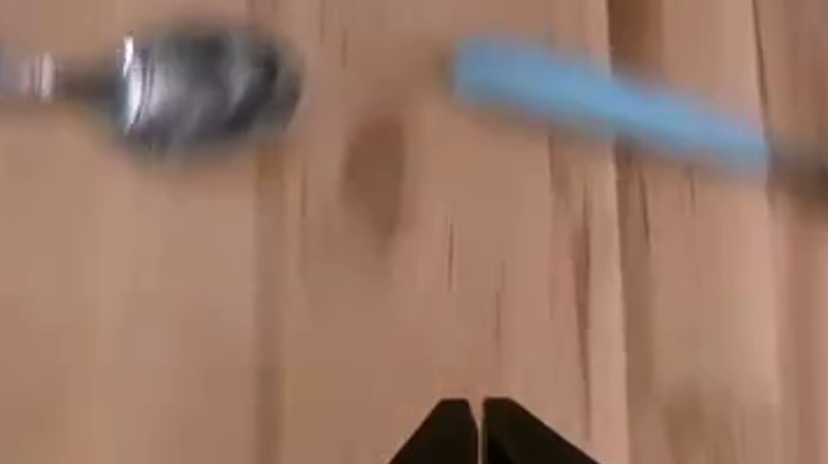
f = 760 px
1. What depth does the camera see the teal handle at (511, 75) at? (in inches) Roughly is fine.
About 8 in
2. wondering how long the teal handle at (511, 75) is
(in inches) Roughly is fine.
About 4 in
